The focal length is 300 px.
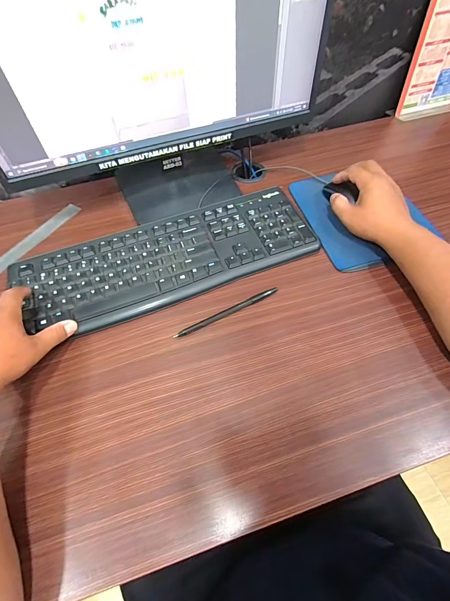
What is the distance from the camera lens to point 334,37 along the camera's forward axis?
55.4 cm

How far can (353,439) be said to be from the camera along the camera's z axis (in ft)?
1.019

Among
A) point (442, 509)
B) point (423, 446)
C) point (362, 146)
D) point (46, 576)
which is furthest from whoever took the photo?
point (442, 509)

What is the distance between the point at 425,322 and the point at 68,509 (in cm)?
45.0

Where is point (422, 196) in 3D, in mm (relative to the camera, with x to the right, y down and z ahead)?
(356, -185, 551)

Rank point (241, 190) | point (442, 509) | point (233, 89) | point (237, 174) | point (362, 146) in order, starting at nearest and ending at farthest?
1. point (233, 89)
2. point (241, 190)
3. point (237, 174)
4. point (362, 146)
5. point (442, 509)

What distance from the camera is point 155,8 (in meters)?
0.362

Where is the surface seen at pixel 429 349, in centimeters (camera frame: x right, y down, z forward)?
(24.8, 6.1, 36.3)

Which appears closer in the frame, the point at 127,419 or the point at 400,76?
the point at 127,419

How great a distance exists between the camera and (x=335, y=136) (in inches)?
25.46

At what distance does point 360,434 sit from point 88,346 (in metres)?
0.337

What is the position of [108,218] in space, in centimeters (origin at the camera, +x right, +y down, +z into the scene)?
(-19.9, -13.8, 52.0)

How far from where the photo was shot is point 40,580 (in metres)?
0.254

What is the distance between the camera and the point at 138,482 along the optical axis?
29.4 centimetres

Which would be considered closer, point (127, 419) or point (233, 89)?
point (127, 419)

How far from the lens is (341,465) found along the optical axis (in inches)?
11.66

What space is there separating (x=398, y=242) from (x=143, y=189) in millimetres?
420

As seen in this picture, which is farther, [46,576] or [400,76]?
[400,76]

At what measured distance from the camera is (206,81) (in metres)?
0.436

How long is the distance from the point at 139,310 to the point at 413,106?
0.730 m

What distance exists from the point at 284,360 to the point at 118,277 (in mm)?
249

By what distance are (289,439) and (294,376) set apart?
0.070 metres

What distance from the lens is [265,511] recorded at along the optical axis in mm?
275
